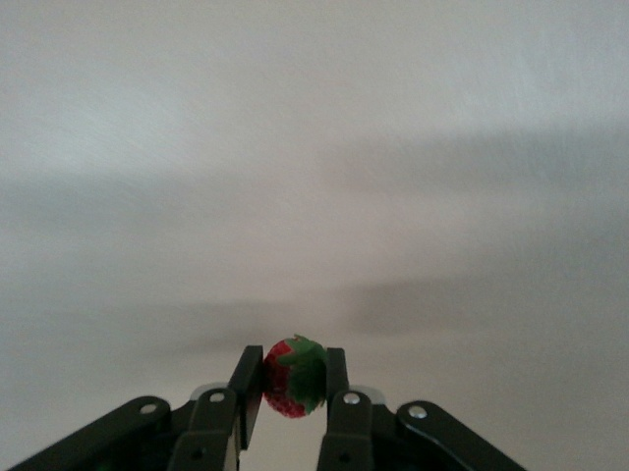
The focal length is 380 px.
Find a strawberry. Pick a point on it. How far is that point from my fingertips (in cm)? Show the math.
Where the fingertips would meet: pixel (293, 383), depth ≈ 16.4 cm
Strawberry: pixel (293, 389), depth ≈ 14.8 cm
Ahead = object depth - fingertip depth = 14.8 - 16.4 = -1.6 cm
Right of the fingertips ≈ 0.1 cm
Down from the fingertips ≈ -0.4 cm
Straight-line distance = sqrt(ahead^2 + right^2 + down^2) = sqrt((-1.6)^2 + 0.1^2 + (-0.4)^2) = 1.7 cm
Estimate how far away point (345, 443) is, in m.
0.090
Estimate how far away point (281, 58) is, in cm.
20.0
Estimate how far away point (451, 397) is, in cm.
24.6
